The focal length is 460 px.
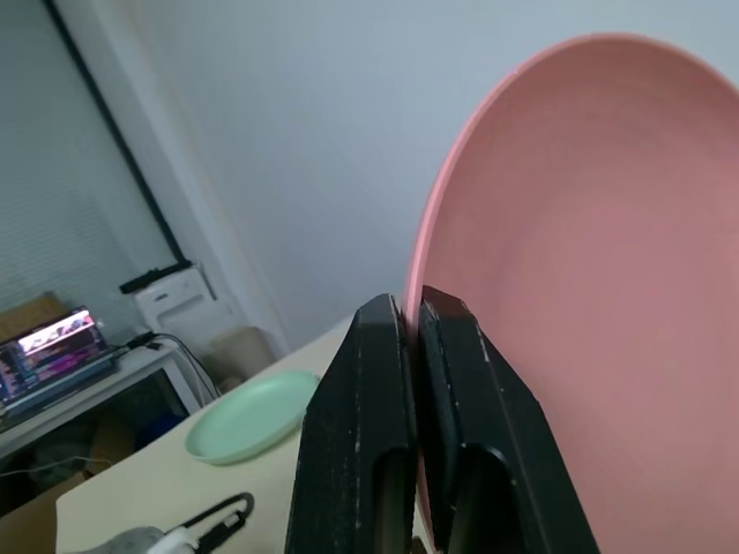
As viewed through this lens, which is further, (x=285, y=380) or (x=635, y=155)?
(x=285, y=380)

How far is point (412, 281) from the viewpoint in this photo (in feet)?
0.28

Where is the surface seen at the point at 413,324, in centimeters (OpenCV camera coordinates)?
(0.9, 0.9, 8.4)

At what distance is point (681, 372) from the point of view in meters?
0.14

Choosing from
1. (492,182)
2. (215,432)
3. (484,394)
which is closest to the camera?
(484,394)

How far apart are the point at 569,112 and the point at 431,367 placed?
0.09 meters

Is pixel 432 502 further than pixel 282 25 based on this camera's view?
No

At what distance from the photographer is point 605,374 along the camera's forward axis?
0.13m

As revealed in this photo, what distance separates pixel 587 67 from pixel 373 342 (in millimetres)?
102

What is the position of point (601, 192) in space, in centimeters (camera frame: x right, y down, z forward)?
(7.4, -2.6, 14.1)

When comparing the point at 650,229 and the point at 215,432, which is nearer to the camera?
the point at 650,229

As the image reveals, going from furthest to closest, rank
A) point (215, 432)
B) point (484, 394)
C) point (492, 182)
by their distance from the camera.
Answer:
point (215, 432) > point (492, 182) > point (484, 394)

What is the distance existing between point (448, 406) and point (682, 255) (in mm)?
132

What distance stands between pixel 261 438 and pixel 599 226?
54.6cm

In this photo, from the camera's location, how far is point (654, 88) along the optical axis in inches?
5.43

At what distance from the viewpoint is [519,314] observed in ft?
0.41

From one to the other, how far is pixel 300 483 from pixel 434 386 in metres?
0.02

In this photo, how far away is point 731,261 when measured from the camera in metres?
0.15

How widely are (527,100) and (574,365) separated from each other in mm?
74

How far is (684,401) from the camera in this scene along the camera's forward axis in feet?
0.46

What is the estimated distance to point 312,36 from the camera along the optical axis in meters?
0.84

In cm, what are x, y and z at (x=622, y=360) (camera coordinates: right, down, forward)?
(7.8, 2.5, 13.6)

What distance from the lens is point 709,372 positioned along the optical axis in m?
0.14
